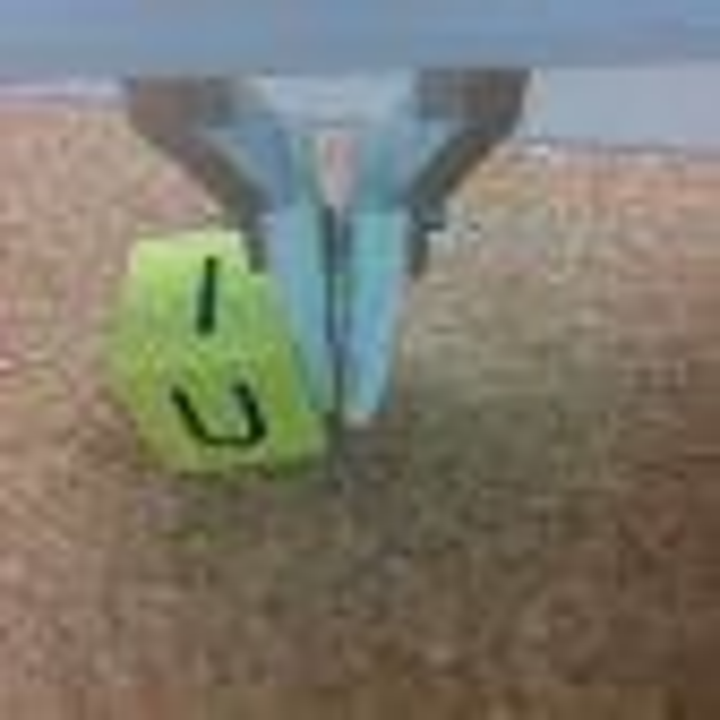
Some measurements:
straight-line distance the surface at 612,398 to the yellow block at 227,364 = 3.3 inches.
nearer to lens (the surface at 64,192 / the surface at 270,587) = The surface at 270,587.
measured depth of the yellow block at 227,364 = 7.0 inches.
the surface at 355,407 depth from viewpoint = 7.5 inches.
